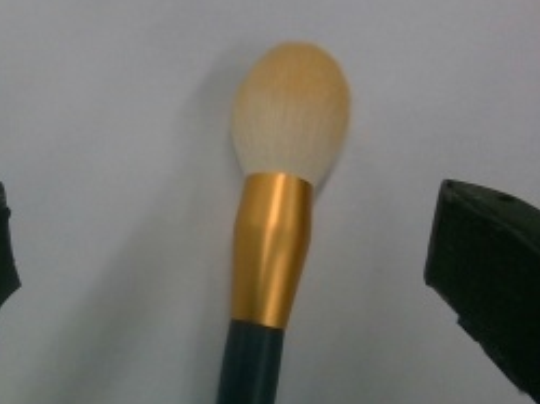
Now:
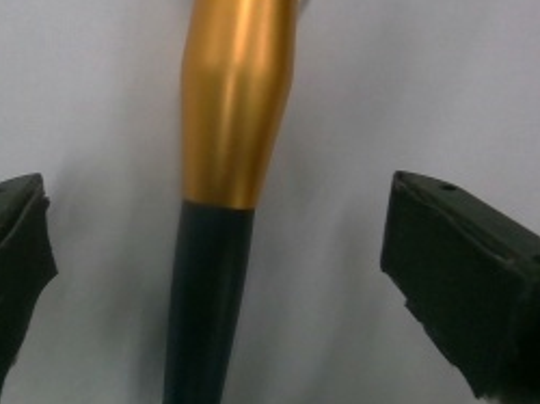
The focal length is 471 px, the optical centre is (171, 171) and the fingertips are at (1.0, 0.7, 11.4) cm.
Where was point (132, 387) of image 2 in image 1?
out of view
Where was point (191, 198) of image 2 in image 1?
[236, 317]
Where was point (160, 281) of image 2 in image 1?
[212, 381]
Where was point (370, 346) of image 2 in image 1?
out of view
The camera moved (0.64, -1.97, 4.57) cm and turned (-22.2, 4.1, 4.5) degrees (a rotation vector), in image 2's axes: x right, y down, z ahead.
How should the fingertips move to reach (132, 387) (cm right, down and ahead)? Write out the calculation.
Same point in image 1: out of view, so can't triangulate
Depth by eye ≈ 12.1 cm
Right of the camera = (x - centre x) * depth / focal length = (132 - 171) * 12.1 / 471 = -1.0 cm
Down from the camera = (y - centre y) * depth / focal length = (387 - 171) * 12.1 / 471 = 5.5 cm
From the fingertips = (right, down, depth) - fingertips = (-1.0, 5.5, 12.1) - (1.0, 0.7, 11.4) = (-2.0, 4.8, 0.7) cm
Would the fingertips close on that exact spot? no
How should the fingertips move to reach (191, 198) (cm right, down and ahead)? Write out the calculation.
Same point in image 1: (236, 317)
Lens distortion: small
With the camera's turn undone = (236, 317) rotated by (22.2, -4.1, -4.5) degrees = (203, 126)
Shift in y = 126 - 198 = -72 px
Pixels from centre = 126 - 171 = -45 px
Depth = (focal length * move down - pixels from centre * move ahead) / shift = (471 * (-1.97) - (-45) * 4.57) / (-72) = (-927.87 - (-205.65)) / (-72) = -722.22 / (-72) = 10.0 cm
Right of the camera = (x - centre x) * depth / focal length = (191 - 171) * 10.0 / 471 = 0.4 cm
Down from the camera = (y - centre y) * depth / focal length = (198 - 171) * 10.0 / 471 = 0.6 cm
From the fingertips = (right, down, depth) - fingertips = (0.4, 0.6, 10.0) - (1.0, 0.7, 11.4) = (-0.6, -0.1, -1.4) cm
Would the fingertips close on that exact spot? yes
